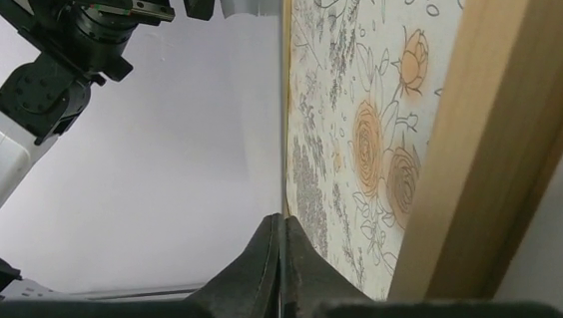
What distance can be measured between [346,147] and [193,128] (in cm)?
49.7

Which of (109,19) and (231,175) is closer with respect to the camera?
(109,19)

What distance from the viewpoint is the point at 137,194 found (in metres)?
0.741

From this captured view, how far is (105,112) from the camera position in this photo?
641mm

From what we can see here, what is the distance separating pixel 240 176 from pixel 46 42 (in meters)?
0.396

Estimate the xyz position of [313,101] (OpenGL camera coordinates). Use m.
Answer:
(0.021, 0.038, -0.287)

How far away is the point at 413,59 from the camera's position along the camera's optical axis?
12.6 cm

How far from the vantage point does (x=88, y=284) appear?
0.857m

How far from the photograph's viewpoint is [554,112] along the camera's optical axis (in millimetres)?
64

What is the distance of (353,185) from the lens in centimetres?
19.8

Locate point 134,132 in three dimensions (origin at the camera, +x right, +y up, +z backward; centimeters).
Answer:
(-22.7, 4.1, -66.6)

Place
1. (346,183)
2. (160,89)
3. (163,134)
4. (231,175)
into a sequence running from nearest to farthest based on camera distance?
(346,183)
(160,89)
(163,134)
(231,175)

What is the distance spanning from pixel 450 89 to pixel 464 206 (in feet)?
0.068

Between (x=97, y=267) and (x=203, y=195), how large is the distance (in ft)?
0.899

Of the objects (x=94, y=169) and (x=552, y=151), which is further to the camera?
(x=94, y=169)

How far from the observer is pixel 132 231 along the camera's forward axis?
0.790 meters

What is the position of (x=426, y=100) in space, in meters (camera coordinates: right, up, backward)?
(0.040, 0.016, -0.118)

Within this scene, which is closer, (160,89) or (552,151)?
(552,151)

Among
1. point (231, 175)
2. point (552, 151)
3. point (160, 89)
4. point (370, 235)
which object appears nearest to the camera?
point (552, 151)

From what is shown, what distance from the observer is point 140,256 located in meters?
0.830

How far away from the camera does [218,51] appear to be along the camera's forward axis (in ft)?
1.973

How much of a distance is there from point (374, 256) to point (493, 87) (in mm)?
120

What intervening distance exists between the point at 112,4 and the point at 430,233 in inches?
12.77
